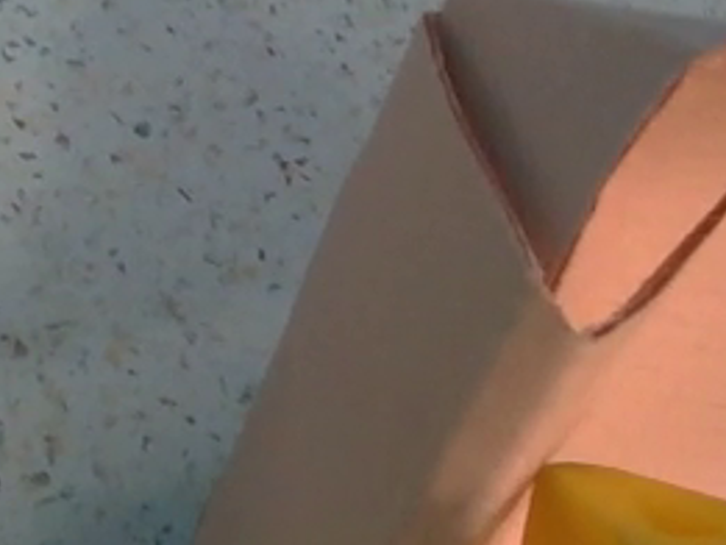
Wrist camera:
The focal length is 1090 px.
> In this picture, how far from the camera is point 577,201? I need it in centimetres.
Estimated at 7.7 centimetres.
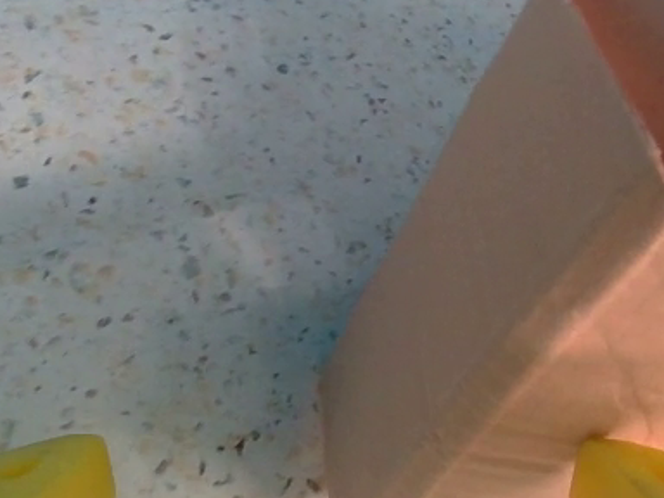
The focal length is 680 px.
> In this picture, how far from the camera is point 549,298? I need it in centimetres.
Estimated at 7.3 centimetres.
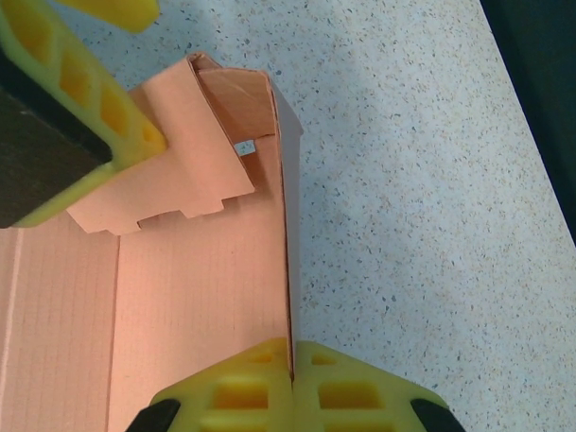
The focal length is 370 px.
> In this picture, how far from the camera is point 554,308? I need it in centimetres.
Estimated at 35.0 centimetres.
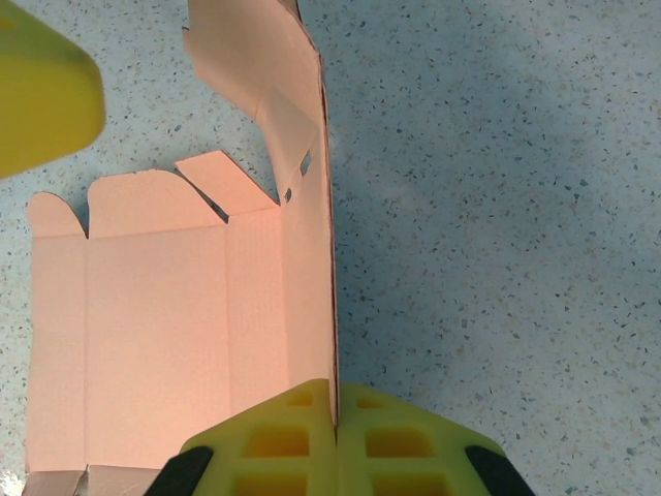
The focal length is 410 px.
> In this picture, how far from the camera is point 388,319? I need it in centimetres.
Estimated at 23.4 centimetres.
